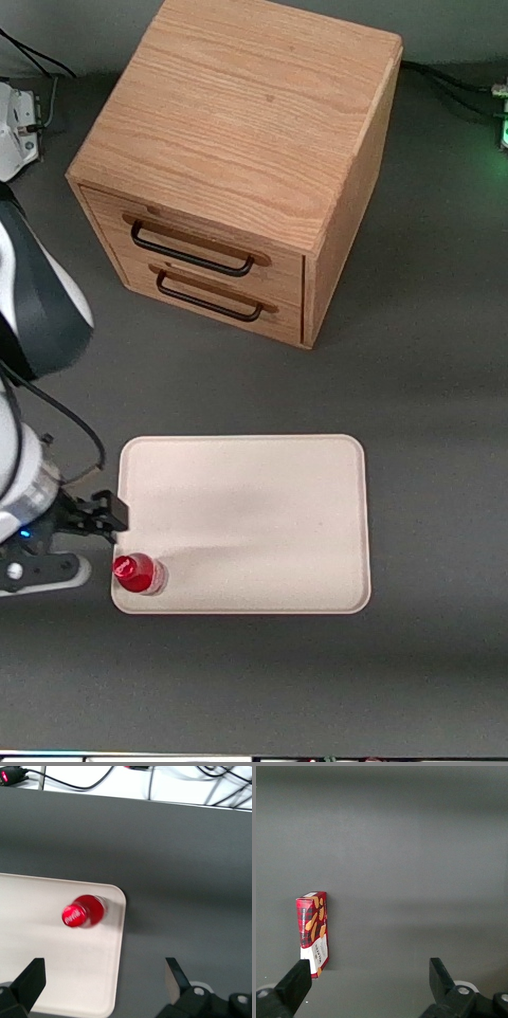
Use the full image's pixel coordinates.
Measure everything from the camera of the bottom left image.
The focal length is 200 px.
Question: gripper pushed 4 cm where it points... still short of the coke bottle @ (x=83, y=913)?
Answer: yep

Question: How much should the hand move in the plane normal to the approach direction to point right at the coke bottle @ (x=83, y=913), in cm?
Answer: 2.7 cm to the left, 1.9 cm up

Question: What's the z-distance of the tray @ (x=2, y=940) from the camera, in cm?
Answer: around 41.0 cm

Question: Looking at this frame, should the TCP go left to align with the tray @ (x=2, y=940)?
Answer: yep

